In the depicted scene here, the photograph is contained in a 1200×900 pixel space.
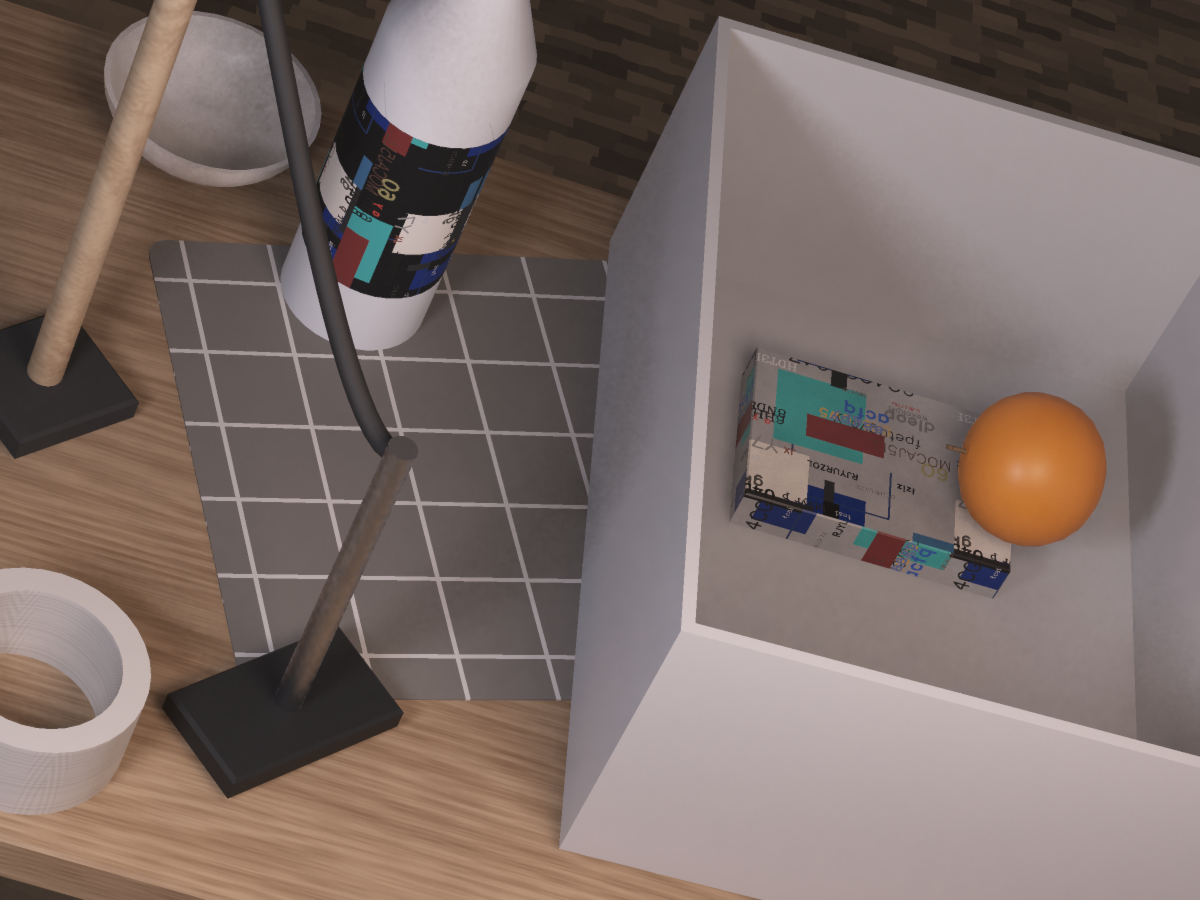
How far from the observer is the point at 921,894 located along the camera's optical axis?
1947 mm

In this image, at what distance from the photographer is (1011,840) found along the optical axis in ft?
6.274

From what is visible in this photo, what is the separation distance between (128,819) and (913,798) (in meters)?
0.354

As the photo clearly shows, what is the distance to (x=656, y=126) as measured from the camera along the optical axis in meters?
3.492

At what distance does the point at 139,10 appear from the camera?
11.088ft

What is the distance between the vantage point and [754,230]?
2186 millimetres

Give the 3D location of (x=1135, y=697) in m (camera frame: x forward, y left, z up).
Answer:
(2.115, -0.271, -0.125)

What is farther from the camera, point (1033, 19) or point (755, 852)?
point (1033, 19)

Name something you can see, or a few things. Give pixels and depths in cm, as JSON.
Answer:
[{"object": "box", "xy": [859, 473], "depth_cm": 211.8}]

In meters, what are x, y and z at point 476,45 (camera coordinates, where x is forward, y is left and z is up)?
(1.955, 0.058, 0.189)

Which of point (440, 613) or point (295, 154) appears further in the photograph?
point (440, 613)

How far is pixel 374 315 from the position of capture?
2.079 metres

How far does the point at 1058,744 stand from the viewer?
185.9 centimetres

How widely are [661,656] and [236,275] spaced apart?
38.2 centimetres

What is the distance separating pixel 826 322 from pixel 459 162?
0.293 metres

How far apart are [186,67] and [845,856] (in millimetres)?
562

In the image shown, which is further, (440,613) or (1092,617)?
(1092,617)

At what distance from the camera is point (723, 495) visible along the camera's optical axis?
2.112 metres
